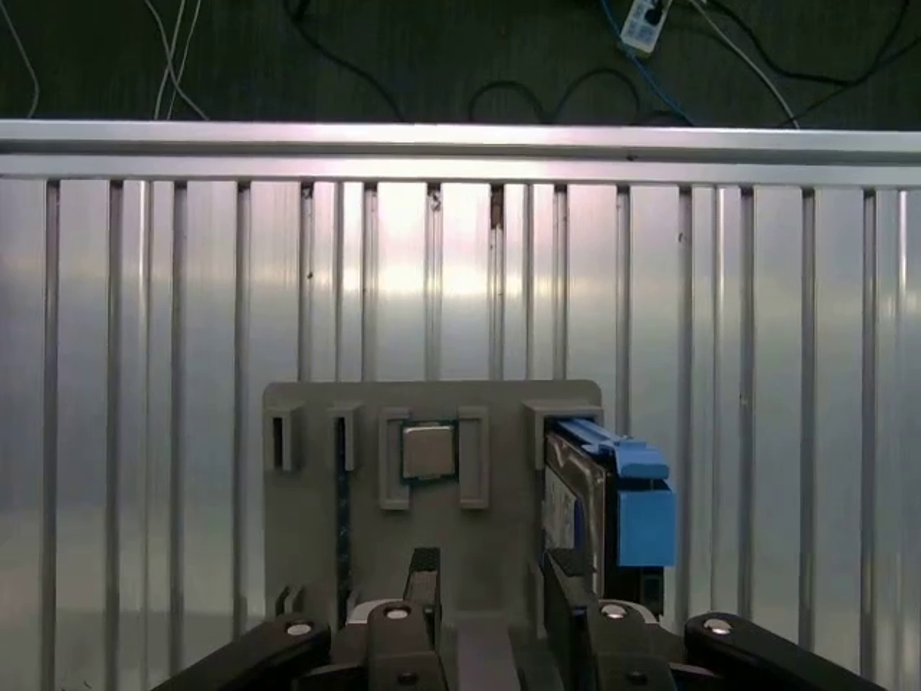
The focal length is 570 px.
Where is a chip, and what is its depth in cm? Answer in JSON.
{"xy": [428, 451], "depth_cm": 34.0}
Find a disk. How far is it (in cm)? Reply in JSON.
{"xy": [576, 504], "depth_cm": 24.1}
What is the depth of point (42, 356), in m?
0.35
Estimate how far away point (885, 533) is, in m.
0.36
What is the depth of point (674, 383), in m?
0.36
